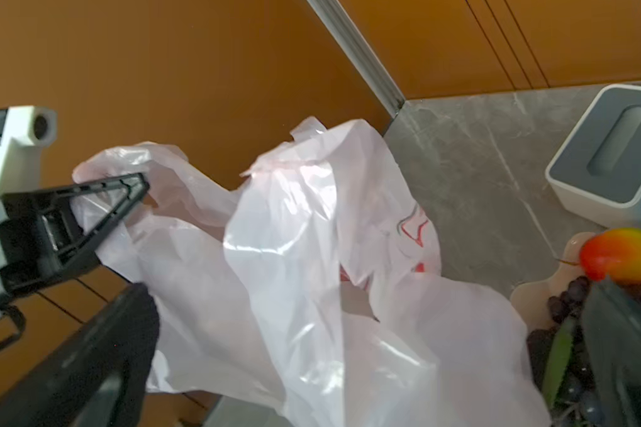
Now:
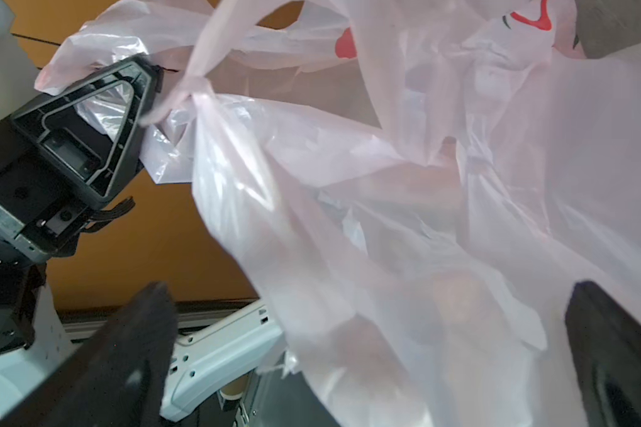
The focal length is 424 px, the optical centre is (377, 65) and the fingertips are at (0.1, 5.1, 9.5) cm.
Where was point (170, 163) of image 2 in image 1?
[122, 254]
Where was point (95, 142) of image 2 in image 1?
[73, 227]
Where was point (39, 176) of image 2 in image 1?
[23, 239]
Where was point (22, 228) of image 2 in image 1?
[1, 267]
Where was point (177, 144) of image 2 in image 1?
[135, 243]
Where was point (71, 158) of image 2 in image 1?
[52, 232]
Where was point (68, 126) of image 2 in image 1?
[63, 210]
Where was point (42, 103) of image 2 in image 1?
[60, 188]
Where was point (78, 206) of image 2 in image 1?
[32, 276]
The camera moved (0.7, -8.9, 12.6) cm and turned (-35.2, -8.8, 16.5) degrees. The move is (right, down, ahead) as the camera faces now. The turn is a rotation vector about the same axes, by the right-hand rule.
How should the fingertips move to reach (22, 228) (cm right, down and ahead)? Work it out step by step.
In image 1: (1, 267)
Lens distortion: small
Without the rotation = (1, 267) rotated by (35.2, 8.8, -16.5) degrees = (164, 58)
Disparity in y = 58 - 228 = -170 px
Pixels from centre = 58 - 65 = -7 px
Depth = (focal length * move down - pixels from centre * move ahead) / disparity = (424 * (-8.9) - (-7) * 12.6) / (-170) = (-3773.6 - (-88.2)) / (-170) = -3685.4 / (-170) = 21.7 cm
Right of the camera ~ -18.2 cm
Down from the camera ~ 7.8 cm
From the fingertips = (right, down, depth) - fingertips = (-18.2, 7.8, 21.7) - (0.1, 5.1, 9.5) = (-18.3, 2.7, 12.2) cm
Between the fingers? no
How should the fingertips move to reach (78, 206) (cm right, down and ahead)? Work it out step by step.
In image 1: (32, 276)
Lens distortion: small
Without the rotation = (32, 276) rotated by (35.2, 8.8, -16.5) degrees = (189, 58)
Disparity in y = 58 - 206 = -148 px
Pixels from centre = 58 - 65 = -7 px
Depth = (focal length * move down - pixels from centre * move ahead) / disparity = (424 * (-8.9) - (-7) * 12.6) / (-148) = (-3773.6 - (-88.2)) / (-148) = -3685.4 / (-148) = 24.9 cm
Right of the camera ~ -17.6 cm
Down from the camera ~ 7.8 cm
From the fingertips = (right, down, depth) - fingertips = (-17.6, 7.8, 24.9) - (0.1, 5.1, 9.5) = (-17.7, 2.7, 15.4) cm
Between the fingers? no
